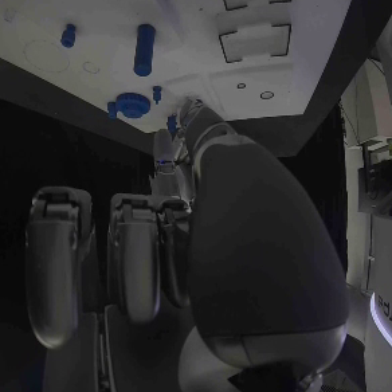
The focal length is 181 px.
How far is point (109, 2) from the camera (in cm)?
10.9
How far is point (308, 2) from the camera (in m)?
0.11
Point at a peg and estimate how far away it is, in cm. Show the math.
Location: (144, 48)
Endpoints: (142, 76), (147, 25)
Size in pixels = sqrt((147 - 142)^2 + (76 - 25)^2) = 51 px
Real size: about 4.1 cm
Depth = focal length * real size / size in pixels = 181 * 4.1 / 51 = 14.6 cm
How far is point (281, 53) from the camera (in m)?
0.16
